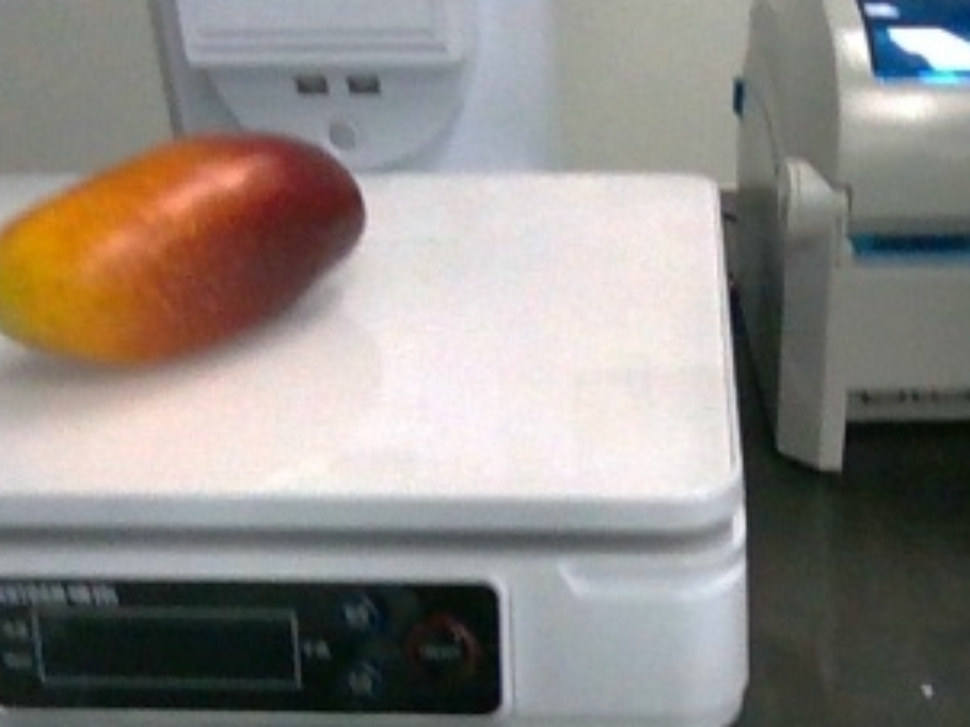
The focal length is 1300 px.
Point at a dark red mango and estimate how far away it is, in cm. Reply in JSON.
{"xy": [174, 248], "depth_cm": 35.8}
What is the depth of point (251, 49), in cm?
57.4
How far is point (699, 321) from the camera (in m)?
0.419
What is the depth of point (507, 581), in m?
0.326
